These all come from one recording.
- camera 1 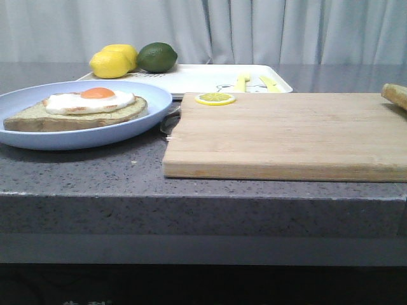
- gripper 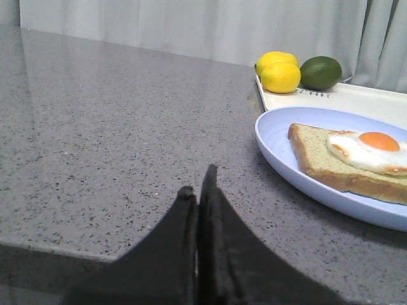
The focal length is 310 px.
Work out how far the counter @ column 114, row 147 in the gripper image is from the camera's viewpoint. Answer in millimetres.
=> around 308 mm
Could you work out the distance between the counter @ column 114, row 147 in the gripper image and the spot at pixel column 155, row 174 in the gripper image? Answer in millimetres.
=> around 61 mm
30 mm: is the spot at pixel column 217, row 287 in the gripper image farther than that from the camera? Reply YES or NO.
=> YES
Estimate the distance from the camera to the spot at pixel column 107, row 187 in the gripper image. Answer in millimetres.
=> around 249 mm
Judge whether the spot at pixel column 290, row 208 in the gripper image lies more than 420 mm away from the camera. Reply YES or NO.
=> NO
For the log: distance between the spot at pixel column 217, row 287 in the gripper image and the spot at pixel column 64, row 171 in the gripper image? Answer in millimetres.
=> around 228 mm
